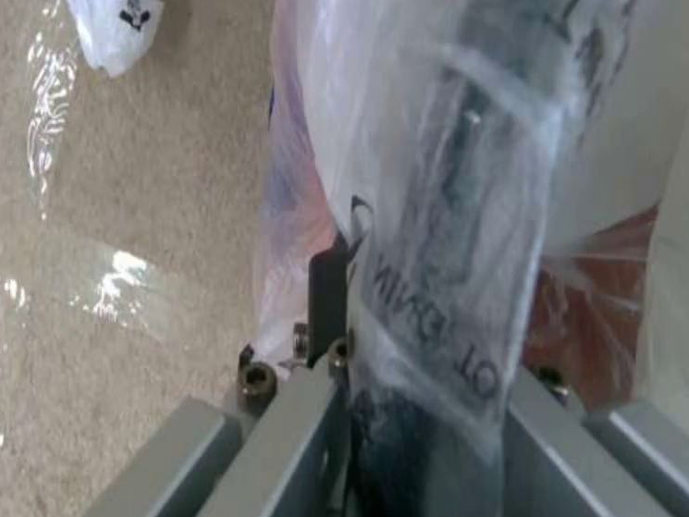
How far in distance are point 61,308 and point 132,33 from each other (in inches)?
6.48

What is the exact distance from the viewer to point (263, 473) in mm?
72

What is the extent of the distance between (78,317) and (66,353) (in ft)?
0.075

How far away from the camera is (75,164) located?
1.022 ft

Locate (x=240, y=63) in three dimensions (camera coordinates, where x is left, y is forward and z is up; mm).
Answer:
(74, 316, 104)

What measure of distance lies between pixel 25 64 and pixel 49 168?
0.183 ft

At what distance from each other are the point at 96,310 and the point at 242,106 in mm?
156

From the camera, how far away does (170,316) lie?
1.089ft

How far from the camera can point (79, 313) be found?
32.4 centimetres

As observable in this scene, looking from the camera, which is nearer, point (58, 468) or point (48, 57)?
point (48, 57)

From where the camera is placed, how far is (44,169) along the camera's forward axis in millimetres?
309

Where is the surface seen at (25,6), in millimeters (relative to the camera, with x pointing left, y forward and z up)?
(220, 295, 130)

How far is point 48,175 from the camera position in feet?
1.018

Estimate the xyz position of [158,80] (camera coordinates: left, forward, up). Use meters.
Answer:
(0.131, 0.311, 0.094)

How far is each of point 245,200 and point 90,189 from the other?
0.111 meters

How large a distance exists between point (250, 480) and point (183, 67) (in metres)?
0.290

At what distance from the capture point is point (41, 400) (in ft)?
1.080

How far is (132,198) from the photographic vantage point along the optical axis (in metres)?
0.319

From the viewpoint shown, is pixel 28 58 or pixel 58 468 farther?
pixel 58 468

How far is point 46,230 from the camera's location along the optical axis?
1.033 feet
